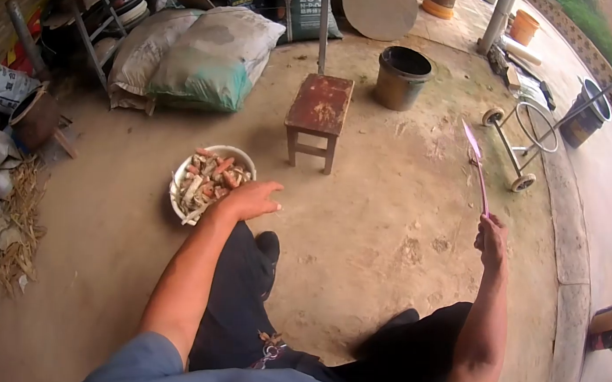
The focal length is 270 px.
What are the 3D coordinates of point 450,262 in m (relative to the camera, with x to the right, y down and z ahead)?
(0.603, 0.296, 0.977)

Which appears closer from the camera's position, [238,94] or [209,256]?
[209,256]

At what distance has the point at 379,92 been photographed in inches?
50.00

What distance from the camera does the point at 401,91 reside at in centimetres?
115.3

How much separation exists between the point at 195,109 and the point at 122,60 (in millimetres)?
568

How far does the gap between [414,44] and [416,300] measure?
163.6 centimetres

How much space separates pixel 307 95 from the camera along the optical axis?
3.126 ft

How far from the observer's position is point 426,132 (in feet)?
4.086

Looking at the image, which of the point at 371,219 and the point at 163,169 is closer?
the point at 371,219

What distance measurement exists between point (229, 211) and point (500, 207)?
1.241 metres

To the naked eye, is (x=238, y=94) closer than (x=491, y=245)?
No

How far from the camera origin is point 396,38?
1.648 m

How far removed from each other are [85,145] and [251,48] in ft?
3.783

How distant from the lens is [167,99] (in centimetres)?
123.9

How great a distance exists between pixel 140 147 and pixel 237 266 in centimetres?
111.7

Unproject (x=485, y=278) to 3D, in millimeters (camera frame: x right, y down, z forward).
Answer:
(372, 181, 445)

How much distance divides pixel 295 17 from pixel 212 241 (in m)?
1.485

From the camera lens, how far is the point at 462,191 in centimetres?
111.6

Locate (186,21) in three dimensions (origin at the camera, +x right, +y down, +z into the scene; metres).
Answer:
(-0.701, -1.017, 1.261)

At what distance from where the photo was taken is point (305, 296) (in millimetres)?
905

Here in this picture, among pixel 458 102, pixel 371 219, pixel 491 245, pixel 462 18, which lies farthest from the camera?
pixel 462 18

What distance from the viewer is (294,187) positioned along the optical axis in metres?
1.091

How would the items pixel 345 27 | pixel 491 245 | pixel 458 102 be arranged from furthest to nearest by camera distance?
pixel 345 27, pixel 458 102, pixel 491 245
